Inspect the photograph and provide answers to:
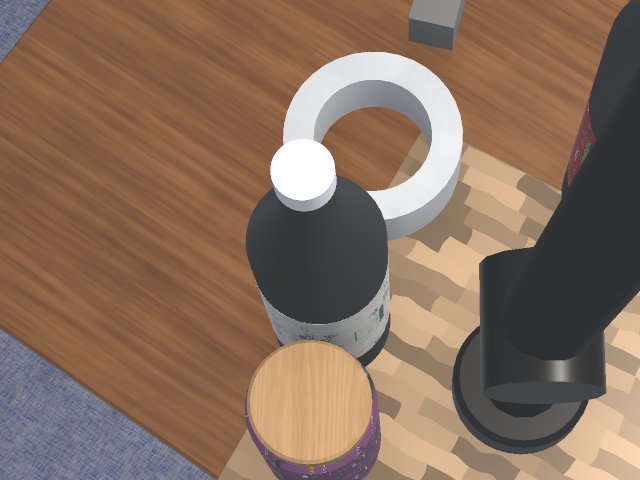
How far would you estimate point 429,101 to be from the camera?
97.9 centimetres

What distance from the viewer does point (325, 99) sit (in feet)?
3.23

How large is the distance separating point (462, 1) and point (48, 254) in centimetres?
32.6

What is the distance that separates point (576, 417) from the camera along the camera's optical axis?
93.1 centimetres

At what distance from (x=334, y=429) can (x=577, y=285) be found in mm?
237

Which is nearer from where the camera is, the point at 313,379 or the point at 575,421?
the point at 313,379

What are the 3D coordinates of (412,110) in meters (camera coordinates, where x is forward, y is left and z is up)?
(1.009, -0.061, 0.086)

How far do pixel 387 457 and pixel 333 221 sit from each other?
264mm

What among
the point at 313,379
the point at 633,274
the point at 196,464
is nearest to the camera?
the point at 633,274

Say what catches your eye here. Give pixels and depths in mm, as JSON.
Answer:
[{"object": "bottle", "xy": [320, 254], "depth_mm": 767}]

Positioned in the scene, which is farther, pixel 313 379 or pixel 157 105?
pixel 157 105

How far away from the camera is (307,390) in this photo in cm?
84.4

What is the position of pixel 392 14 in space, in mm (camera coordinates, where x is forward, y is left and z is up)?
(1051, -50, 156)

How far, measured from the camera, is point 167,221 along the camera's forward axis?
1.02 meters

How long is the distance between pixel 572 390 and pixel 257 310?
0.27m

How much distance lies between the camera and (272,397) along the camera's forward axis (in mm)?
844

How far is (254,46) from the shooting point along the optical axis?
105.0cm

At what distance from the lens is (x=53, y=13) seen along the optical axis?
106.5cm
